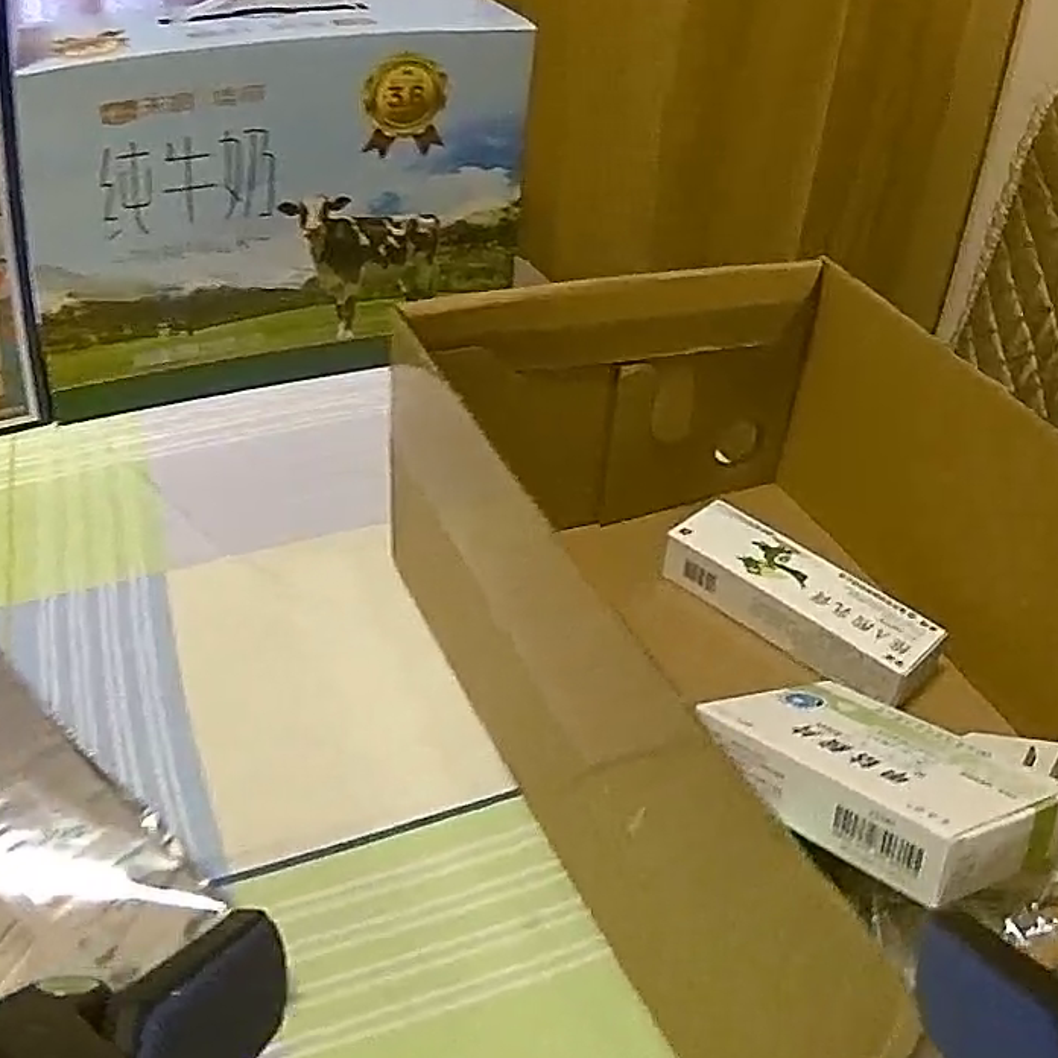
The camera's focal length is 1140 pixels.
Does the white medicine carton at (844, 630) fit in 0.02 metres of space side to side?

No

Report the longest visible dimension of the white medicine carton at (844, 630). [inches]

About 5.1 inches

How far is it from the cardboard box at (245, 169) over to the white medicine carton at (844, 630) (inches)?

About 14.8 inches

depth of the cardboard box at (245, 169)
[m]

About 0.525 metres

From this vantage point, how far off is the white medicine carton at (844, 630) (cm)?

About 47.3 centimetres

